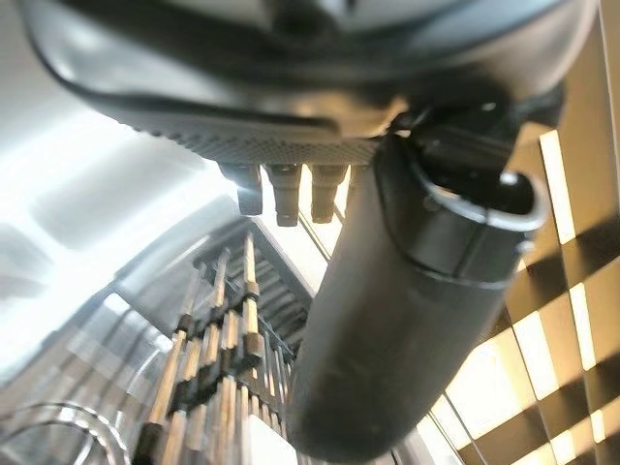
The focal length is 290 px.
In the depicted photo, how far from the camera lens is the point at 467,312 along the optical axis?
6.1 cm

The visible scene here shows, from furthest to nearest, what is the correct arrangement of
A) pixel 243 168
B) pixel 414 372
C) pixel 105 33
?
1. pixel 243 168
2. pixel 414 372
3. pixel 105 33

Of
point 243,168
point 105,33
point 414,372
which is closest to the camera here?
point 105,33

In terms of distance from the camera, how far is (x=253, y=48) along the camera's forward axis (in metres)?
0.051

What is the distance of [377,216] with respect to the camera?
58mm

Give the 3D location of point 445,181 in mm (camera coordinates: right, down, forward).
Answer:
(23, -12, 56)

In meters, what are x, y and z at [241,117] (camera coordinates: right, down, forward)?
(-0.018, -0.028, 0.066)

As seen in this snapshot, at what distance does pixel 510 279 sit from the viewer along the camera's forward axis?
0.200 ft

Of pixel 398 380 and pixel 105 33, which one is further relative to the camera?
pixel 398 380

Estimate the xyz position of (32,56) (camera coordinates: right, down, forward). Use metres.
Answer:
(-0.271, -0.177, 0.271)

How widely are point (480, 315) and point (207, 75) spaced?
0.073 m

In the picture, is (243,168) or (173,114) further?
(243,168)

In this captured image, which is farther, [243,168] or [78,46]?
[243,168]

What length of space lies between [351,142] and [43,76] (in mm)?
369

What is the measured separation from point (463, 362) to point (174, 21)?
89 mm

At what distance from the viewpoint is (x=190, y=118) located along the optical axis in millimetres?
66

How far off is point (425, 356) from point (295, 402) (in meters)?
0.048

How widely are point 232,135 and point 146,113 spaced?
18mm

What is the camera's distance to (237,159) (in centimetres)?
9.0

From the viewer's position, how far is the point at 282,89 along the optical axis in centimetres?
5.6

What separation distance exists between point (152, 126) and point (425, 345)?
7.9 cm

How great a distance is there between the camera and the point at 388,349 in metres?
0.066

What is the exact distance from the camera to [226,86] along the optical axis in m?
0.057
